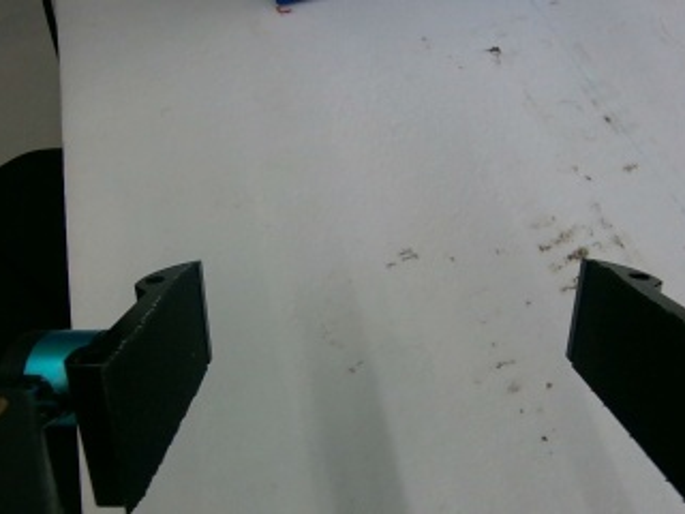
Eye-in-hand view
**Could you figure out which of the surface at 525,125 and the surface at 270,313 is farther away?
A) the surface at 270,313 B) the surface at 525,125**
B)

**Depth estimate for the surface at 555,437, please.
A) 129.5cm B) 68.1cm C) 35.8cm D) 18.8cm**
D)

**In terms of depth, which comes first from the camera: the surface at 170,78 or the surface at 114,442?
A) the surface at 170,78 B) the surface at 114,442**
B)

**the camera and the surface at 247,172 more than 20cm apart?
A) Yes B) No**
A)

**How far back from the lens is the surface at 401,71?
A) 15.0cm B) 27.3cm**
B)

